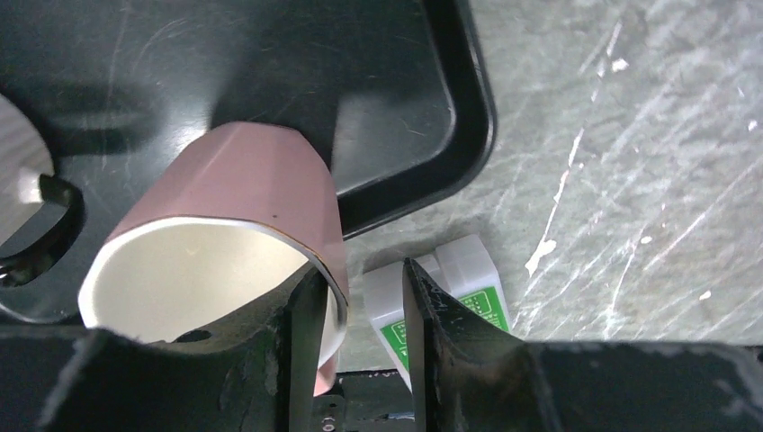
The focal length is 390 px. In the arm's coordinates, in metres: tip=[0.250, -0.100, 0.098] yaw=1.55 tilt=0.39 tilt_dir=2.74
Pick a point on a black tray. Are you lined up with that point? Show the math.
Black tray: at (130, 72)
Where the gripper would land: (347, 170)
Offset right in the picture ≈ -0.102 m
Offset up in the picture ≈ 0.056 m
Picture right, in the arm's axes = (cos(yaw), sin(yaw)) = (cos(1.55), sin(1.55)) = (0.021, 1.000)
Picture up, in the arm's axes = (-sin(yaw), cos(yaw)) = (-1.000, 0.021)
Move = offset right × picture right + offset up × picture up = -0.102 × (0.021, 1.000) + 0.056 × (-1.000, 0.021) = (-0.058, -0.101) m
Goal = tip + move = (0.250, -0.100) + (-0.058, -0.101) = (0.192, -0.201) m
Distance to move = √((-0.058)² + (-0.101)²) = 0.116 m
Lined up (within 0.02 m)? 0.116 ≥ 0.02, so no
